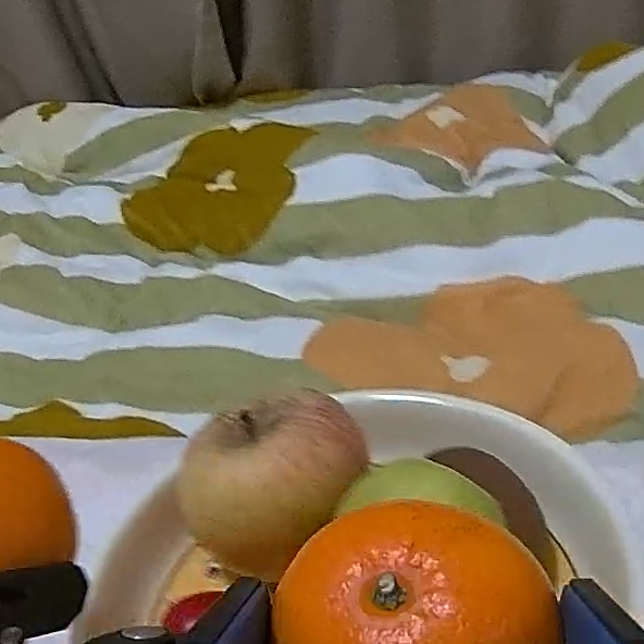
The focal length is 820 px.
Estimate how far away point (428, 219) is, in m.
0.827
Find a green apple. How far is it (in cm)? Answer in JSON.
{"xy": [436, 475], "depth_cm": 24.6}
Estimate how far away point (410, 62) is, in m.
1.294
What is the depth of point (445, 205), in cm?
83.4
